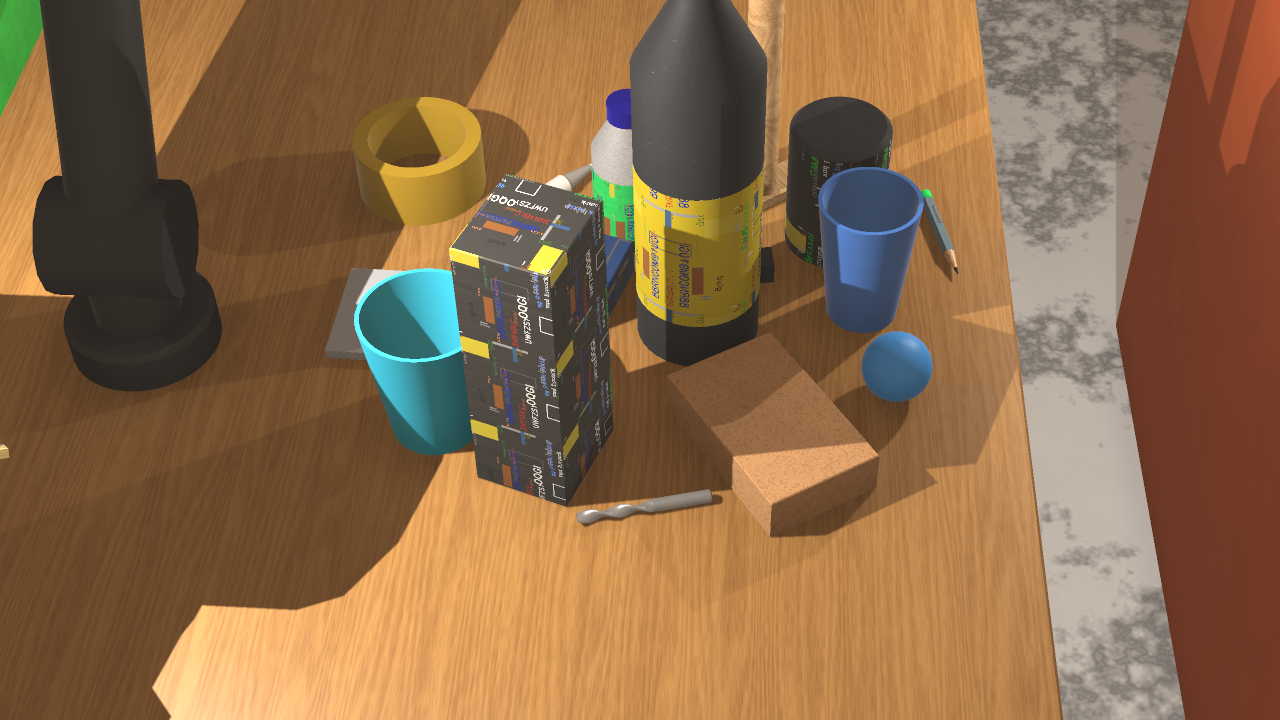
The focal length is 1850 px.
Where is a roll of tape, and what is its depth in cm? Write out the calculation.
Location: (416, 136)
Opposite edges: (357, 169), (482, 153)
Size in the image = √((482 − 357)² + (169 − 153)²) = 126 px
Physical size ≈ 9.6 cm
Depth = focal length × physical size / size in the image = 1850 × 9.6 / 126 = 141.0 cm
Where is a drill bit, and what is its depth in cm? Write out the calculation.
Location: (648, 506)
Opposite edges: (577, 517), (711, 495)
Size in the image = √((711 − 577)² + (517 − 495)²) = 136 px
Physical size ≈ 8.9 cm
Depth = focal length × physical size / size in the image = 1850 × 8.9 / 136 = 121.1 cm
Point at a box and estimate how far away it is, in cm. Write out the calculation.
Location: (772, 433)
Opposite edges: (719, 472), (822, 391)
Size in the image = √((822 − 719)² + (472 − 391)²) = 131 px
Physical size ≈ 9.0 cm
Depth = focal length × physical size / size in the image = 1850 × 9.0 / 131 = 127.1 cm
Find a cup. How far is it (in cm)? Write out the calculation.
Location: (862, 256)
Opposite edges: (871, 167), (871, 332)
Size in the image = 332 − 167 = 165 px
Physical size ≈ 11.8 cm
Depth = focal length × physical size / size in the image = 1850 × 11.8 / 165 = 132.3 cm
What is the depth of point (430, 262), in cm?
140.1
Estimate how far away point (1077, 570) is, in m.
1.974
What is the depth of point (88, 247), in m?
1.236
